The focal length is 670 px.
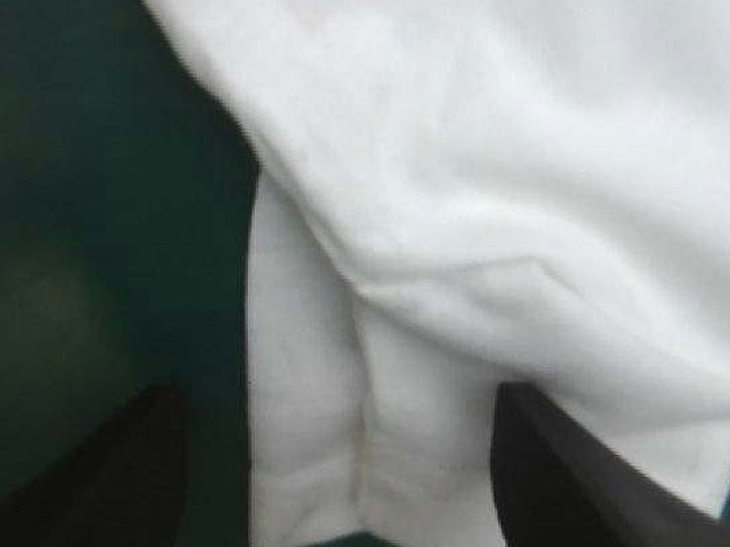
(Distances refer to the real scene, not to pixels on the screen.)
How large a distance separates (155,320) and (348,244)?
0.129 ft

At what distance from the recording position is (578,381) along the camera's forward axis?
118mm

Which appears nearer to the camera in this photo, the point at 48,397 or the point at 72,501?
the point at 72,501

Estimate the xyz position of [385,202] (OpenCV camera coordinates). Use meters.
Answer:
(0.003, -0.011, 0.106)

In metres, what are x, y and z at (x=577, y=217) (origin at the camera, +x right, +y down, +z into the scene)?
(0.035, -0.009, 0.112)

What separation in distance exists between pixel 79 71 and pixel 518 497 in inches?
3.71

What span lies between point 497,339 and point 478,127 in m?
0.035

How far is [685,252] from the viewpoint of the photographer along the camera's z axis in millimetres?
115

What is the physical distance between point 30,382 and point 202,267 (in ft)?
0.120

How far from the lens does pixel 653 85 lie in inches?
4.32

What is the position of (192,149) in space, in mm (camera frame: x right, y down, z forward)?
(-28, -20, 108)

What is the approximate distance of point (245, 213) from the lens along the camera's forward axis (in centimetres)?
11.4

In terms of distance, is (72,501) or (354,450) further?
(354,450)

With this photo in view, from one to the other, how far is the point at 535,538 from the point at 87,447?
0.214ft

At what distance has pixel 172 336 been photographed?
0.120 m

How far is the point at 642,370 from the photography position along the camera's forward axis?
0.383ft

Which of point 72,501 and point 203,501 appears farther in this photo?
point 203,501

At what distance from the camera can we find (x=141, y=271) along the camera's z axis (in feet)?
0.375

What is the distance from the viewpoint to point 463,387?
0.125m

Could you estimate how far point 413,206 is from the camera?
0.352 feet
